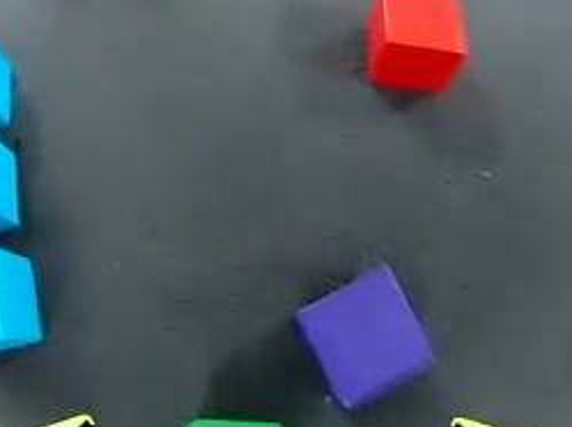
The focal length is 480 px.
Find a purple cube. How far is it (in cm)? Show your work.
Pixel: (368, 340)
Edges: (339, 290), (391, 387)
Size in pixels = √((391 - 339)² + (387 - 290)²) = 110 px
Physical size ≈ 3.1 cm
Depth = focal length × physical size / size in pixels = 480 × 3.1 / 110 = 13.5 cm
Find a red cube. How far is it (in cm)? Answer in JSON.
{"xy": [419, 42], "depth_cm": 14.8}
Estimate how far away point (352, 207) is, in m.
0.167
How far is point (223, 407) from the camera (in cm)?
15.4
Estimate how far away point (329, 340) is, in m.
0.129
